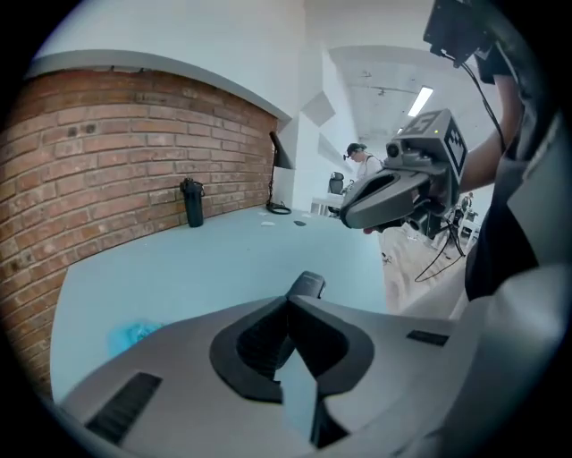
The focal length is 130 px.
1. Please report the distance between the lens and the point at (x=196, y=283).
Its depth is about 265 millimetres.
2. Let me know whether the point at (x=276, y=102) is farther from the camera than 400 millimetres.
Yes
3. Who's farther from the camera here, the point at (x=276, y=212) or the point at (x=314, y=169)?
Looks like the point at (x=314, y=169).
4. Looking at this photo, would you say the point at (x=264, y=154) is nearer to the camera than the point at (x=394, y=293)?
Yes
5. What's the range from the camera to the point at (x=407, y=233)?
2901 millimetres, roughly.
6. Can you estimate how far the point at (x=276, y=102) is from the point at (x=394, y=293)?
Somewhere around 2079 millimetres.
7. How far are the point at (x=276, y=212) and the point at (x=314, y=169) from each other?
About 646 millimetres, straight-line.
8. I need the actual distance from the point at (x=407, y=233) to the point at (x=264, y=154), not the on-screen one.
~4070 millimetres
